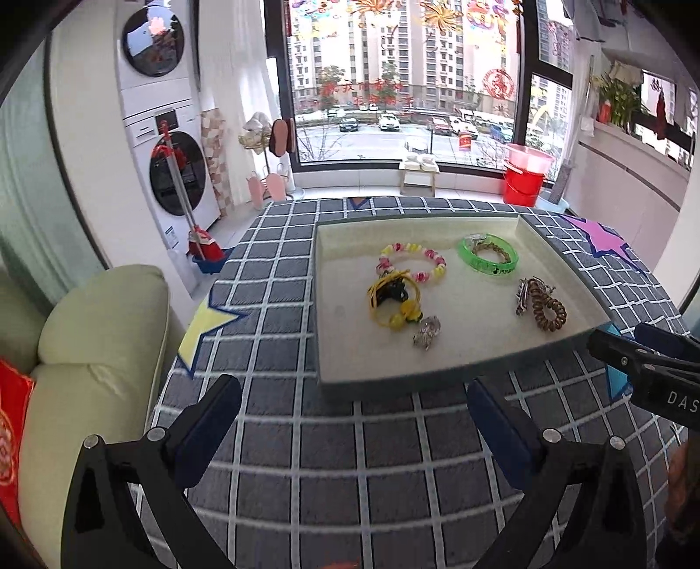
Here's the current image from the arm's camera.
Q: Now find how far pixel (x=204, y=146) is from pixel (x=519, y=284). Answer in centimeters. Number only.
A: 181.3
Q: Pixel (x=351, y=199): how much farther than pixel (x=378, y=416) in centimeters? Number only.
A: 24.7
Q: camera to pixel (x=519, y=284) distance pls
Answer in centimeters. Number only.
A: 26.1
Q: Tell which is farther away: pixel (x=428, y=351) or pixel (x=390, y=240).
A: pixel (x=390, y=240)
Q: What's the distance from my viewpoint to pixel (x=204, y=146) in centimeters? Number only.
A: 131.7
Q: How far apart, point to point, are pixel (x=390, y=240) and pixel (x=122, y=319) in centimeters? Number only.
A: 46.9
Q: Where along the depth axis is pixel (x=122, y=319), counting from the camera in centimeters? Number only.
A: 34.9
